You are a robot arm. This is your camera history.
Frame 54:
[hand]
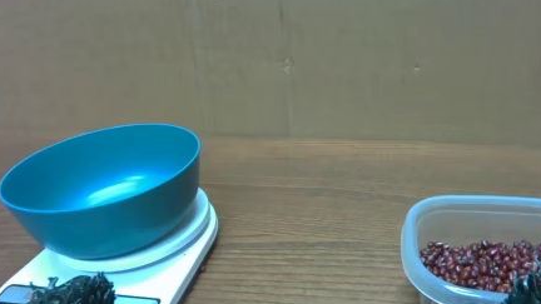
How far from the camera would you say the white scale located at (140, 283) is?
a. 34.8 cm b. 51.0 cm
a
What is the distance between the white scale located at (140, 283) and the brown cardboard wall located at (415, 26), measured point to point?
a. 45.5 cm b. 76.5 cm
a
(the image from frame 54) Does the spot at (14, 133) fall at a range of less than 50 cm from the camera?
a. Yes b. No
b
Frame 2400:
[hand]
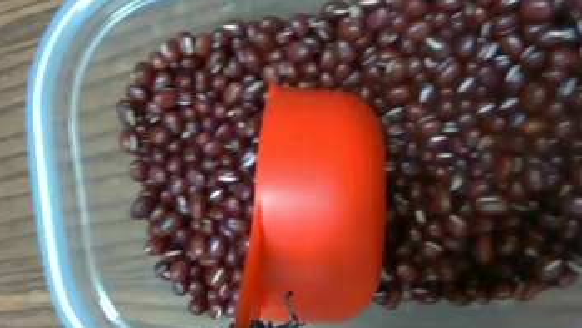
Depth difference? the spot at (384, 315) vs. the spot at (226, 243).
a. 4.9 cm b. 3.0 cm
b
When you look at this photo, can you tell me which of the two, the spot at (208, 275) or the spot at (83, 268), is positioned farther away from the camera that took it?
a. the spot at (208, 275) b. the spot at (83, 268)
a
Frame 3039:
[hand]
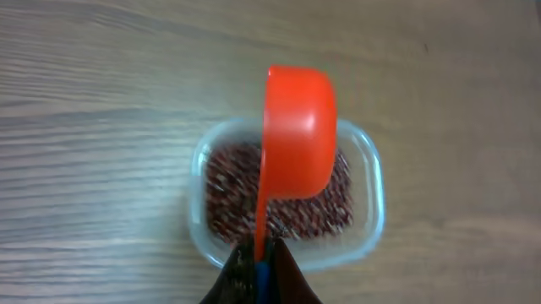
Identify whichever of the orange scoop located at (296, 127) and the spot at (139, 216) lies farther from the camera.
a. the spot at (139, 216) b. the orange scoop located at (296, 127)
a
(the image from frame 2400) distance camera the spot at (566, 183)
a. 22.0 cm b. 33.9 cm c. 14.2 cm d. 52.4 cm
c
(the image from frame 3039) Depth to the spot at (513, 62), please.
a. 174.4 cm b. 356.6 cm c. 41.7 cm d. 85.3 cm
c
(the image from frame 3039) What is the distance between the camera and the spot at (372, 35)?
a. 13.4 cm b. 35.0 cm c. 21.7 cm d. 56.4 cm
b
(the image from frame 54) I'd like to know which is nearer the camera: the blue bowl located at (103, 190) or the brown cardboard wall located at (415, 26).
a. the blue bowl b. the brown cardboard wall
a
